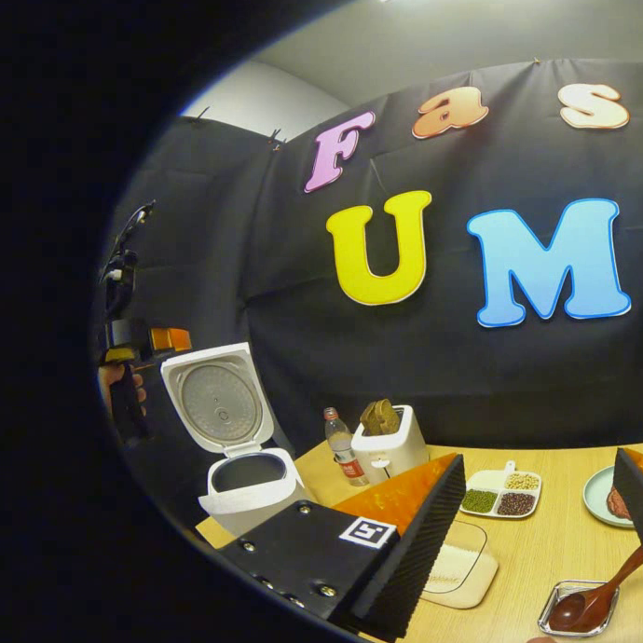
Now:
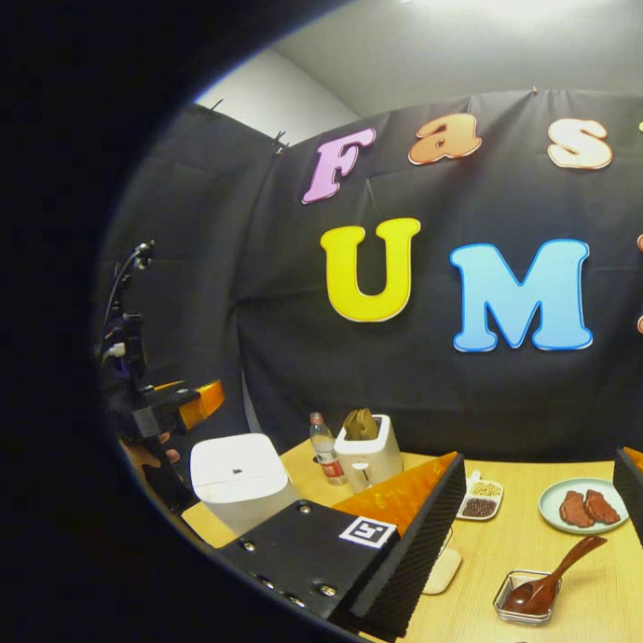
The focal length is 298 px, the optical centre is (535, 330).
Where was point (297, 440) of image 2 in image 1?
[317, 440]
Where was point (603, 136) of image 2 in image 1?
[616, 98]
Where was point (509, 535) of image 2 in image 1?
[551, 534]
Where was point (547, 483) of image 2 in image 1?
[590, 471]
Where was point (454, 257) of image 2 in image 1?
[471, 226]
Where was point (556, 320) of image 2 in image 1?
[590, 285]
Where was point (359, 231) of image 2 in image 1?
[366, 210]
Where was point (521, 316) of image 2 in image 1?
[550, 283]
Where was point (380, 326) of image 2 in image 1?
[397, 308]
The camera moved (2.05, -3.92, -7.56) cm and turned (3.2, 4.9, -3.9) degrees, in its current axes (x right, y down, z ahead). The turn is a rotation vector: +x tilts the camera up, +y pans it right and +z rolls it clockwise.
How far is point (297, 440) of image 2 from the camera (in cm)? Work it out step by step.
In image 1: (317, 440)
Lens distortion: too large to triangulate
Depth ≈ 71.7 cm
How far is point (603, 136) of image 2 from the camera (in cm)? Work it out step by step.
In image 1: (616, 98)
Lens distortion: too large to triangulate
Depth ≈ 73.7 cm
